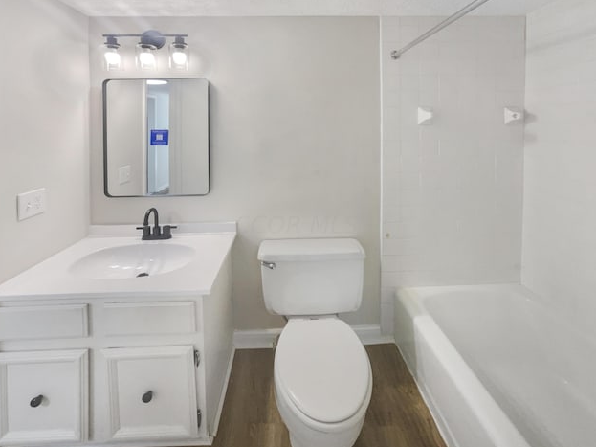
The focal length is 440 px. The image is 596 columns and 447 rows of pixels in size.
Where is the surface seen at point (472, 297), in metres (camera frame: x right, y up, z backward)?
(1.02, -0.43, -2.57)

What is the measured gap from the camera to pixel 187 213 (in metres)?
2.52

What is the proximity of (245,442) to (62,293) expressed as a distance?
3.22 ft

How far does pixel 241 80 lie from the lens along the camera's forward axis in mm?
2454

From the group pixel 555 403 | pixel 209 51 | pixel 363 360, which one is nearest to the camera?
pixel 363 360

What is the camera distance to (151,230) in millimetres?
2415

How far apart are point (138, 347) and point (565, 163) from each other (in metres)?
2.18

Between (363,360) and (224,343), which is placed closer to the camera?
(363,360)

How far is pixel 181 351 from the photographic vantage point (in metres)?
1.68

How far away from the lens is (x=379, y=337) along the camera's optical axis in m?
2.70

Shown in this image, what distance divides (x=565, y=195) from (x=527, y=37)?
946 millimetres

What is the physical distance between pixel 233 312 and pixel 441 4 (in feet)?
6.74

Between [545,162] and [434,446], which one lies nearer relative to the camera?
[434,446]

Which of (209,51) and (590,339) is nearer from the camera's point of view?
(590,339)

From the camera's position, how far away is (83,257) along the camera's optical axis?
6.73 feet

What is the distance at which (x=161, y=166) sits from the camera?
2447 millimetres

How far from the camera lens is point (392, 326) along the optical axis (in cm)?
270

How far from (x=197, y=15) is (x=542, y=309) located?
2.46 meters

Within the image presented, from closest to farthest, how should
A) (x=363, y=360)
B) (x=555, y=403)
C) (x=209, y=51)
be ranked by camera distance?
(x=363, y=360), (x=555, y=403), (x=209, y=51)

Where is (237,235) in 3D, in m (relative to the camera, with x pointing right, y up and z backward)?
(-0.36, -0.07, -2.57)

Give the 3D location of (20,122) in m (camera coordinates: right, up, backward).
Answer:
(-1.15, 0.42, -1.80)

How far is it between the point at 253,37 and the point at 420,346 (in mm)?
1865

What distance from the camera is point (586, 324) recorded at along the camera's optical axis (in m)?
2.12
